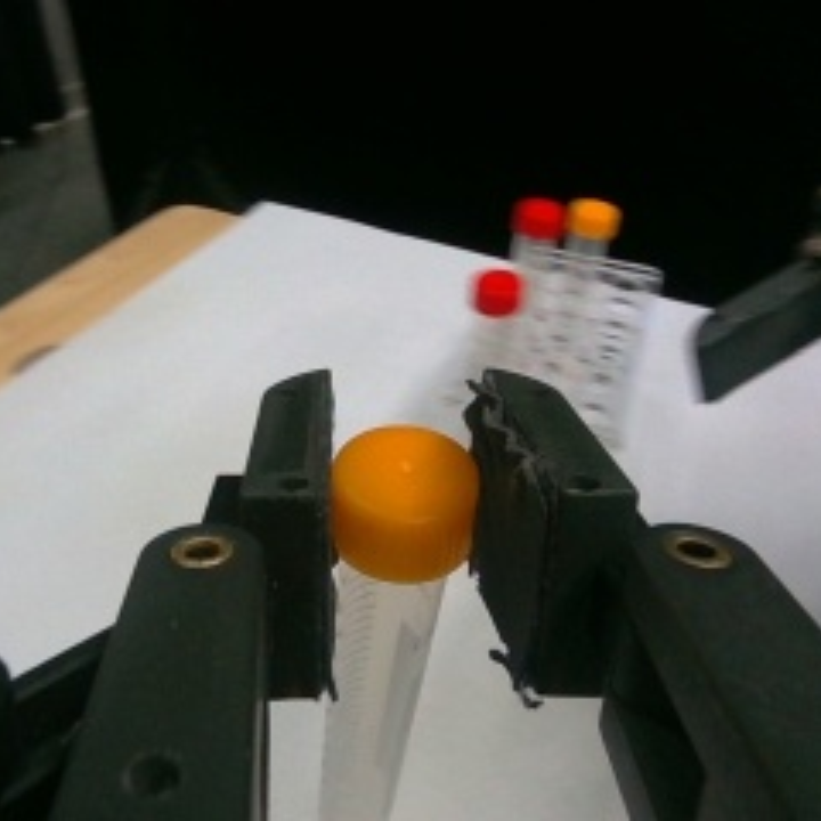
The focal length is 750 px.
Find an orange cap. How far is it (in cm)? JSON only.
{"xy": [401, 470], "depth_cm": 9.0}
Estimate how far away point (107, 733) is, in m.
0.05
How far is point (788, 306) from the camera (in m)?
0.20
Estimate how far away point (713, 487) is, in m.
0.38
